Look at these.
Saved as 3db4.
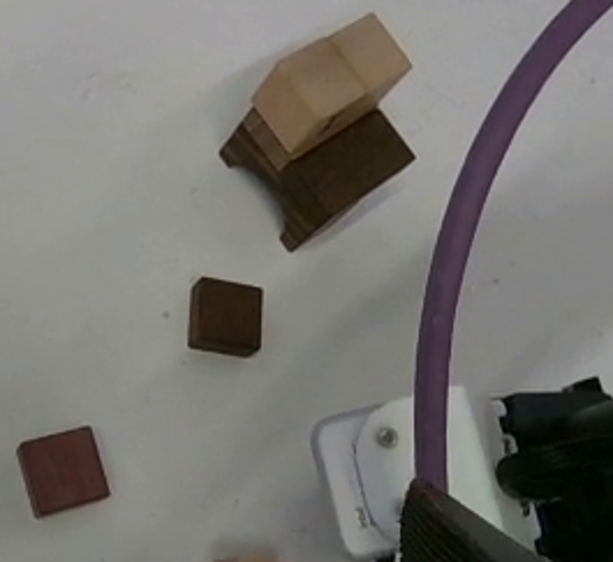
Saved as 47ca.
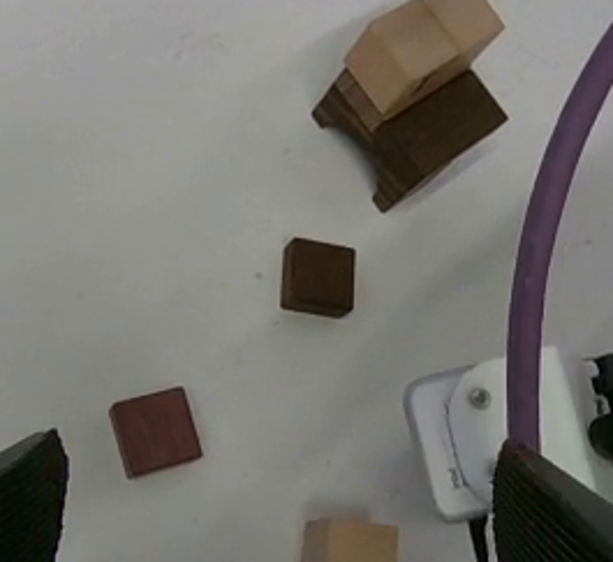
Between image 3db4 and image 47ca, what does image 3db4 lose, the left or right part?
left
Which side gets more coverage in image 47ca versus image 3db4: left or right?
left
